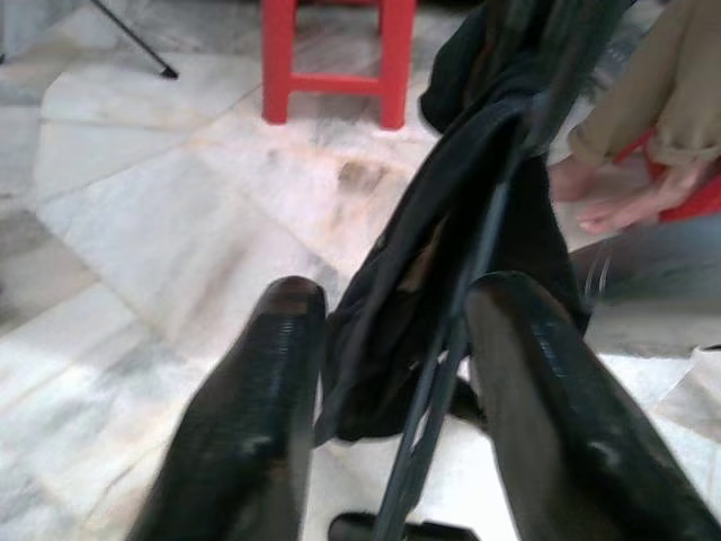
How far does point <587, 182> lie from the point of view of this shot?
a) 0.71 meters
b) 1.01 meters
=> b) 1.01 meters
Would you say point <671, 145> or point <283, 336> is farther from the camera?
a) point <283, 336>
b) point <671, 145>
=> b) point <671, 145>
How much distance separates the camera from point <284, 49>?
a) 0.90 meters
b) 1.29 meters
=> a) 0.90 meters
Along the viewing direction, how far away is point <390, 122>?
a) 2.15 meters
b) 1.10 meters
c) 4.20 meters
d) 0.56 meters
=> b) 1.10 meters
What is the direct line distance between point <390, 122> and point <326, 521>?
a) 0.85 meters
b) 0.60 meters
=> a) 0.85 meters
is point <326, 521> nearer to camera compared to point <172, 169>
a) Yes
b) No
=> a) Yes
